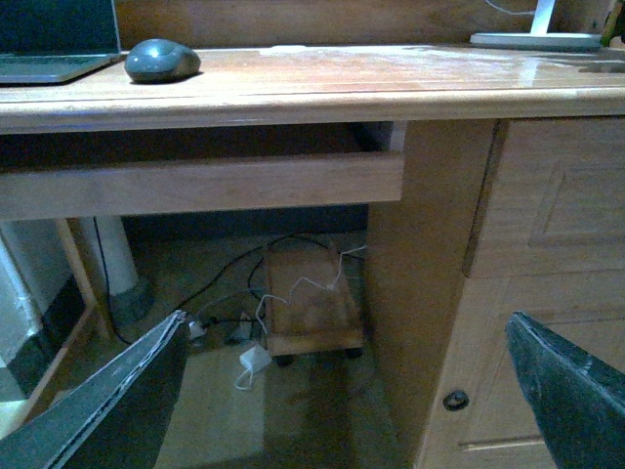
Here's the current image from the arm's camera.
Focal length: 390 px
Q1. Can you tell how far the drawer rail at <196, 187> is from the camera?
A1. Looks like 35.9 cm.

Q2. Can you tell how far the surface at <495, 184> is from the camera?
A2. Looks like 40.7 cm.

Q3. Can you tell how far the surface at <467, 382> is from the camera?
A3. Looks like 57.7 cm.

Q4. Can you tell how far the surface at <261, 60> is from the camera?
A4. Looks like 56.4 cm.

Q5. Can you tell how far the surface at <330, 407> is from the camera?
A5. Looks like 93.5 cm.

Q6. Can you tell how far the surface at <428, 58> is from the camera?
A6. Looks like 55.8 cm.

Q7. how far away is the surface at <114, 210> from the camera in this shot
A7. Estimated at 36.5 cm.

